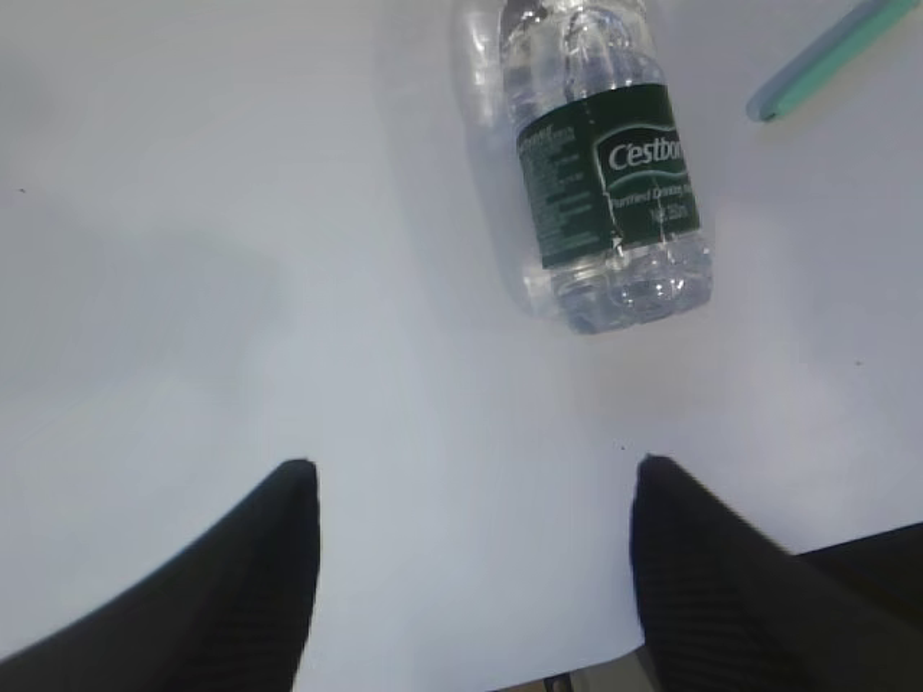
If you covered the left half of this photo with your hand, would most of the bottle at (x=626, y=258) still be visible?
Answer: yes
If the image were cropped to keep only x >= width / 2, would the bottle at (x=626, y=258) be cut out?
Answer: no
